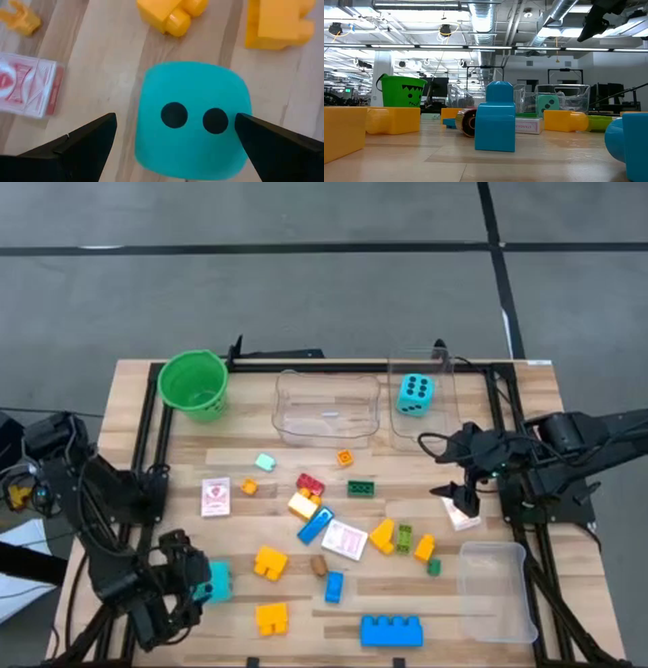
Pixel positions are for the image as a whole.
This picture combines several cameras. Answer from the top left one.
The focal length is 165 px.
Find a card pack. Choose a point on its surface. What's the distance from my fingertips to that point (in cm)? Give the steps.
Where the fingertips would meet: at (178, 121), depth ≈ 11.0 cm
Card pack: at (30, 83), depth ≈ 19.0 cm
Ahead = object depth - fingertip depth = 19.0 - 11.0 = 8.0 cm
Right of the fingertips ≈ -16.6 cm
Down from the fingertips ≈ -3.0 cm
Total distance = √(ahead² + right² + down²) = √(8.0² + (-16.6)² + (-3.0)²) = 18.7 cm
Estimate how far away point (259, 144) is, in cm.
8.4
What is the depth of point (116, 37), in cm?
20.5
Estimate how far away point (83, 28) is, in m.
0.210
